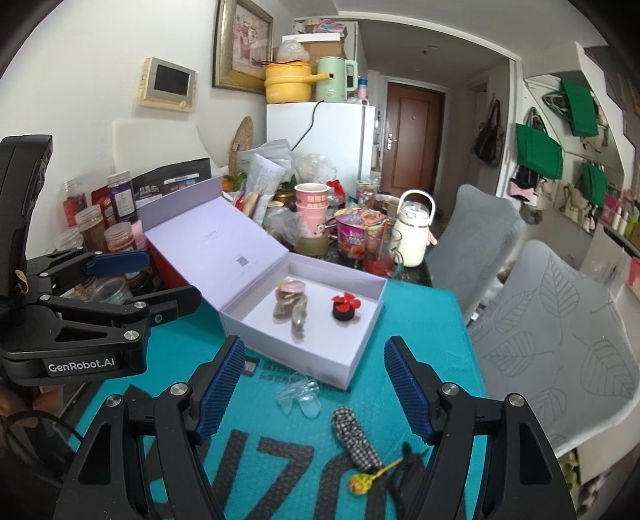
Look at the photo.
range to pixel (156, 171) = 0.444 metres.
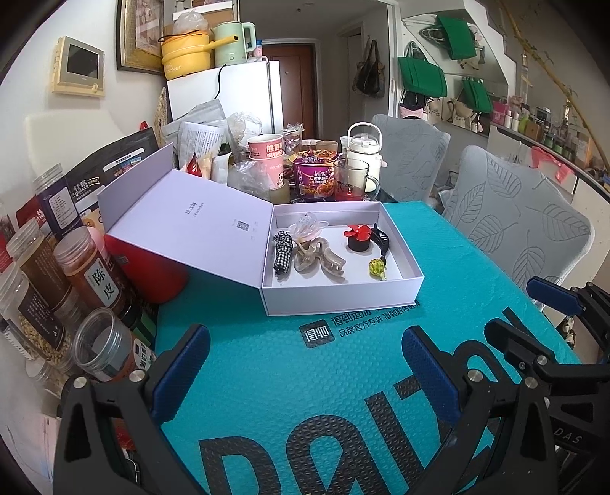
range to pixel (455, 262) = 0.385 metres.
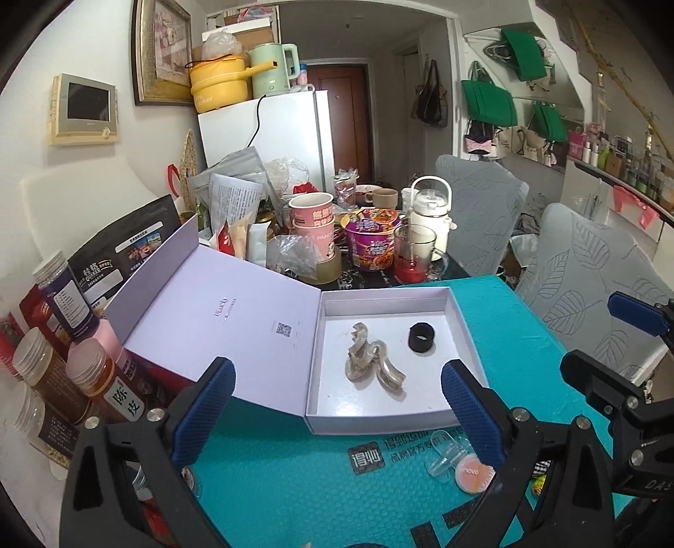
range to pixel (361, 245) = 0.542 metres.
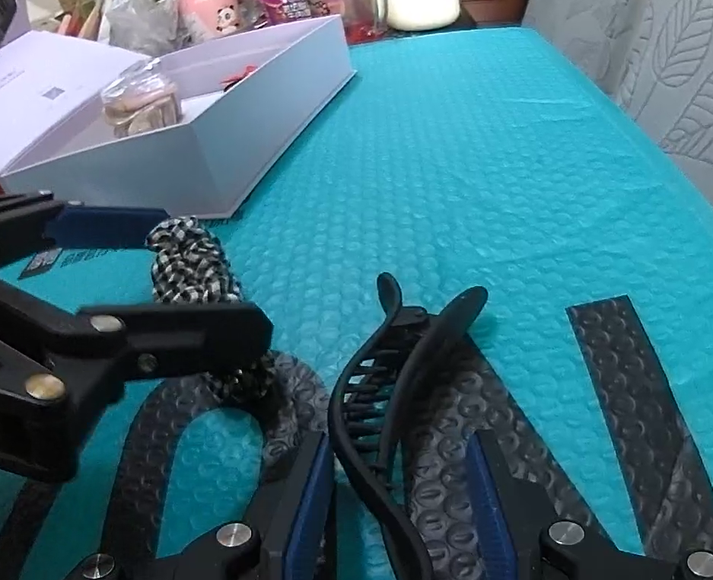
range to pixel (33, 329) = 0.083 metres.
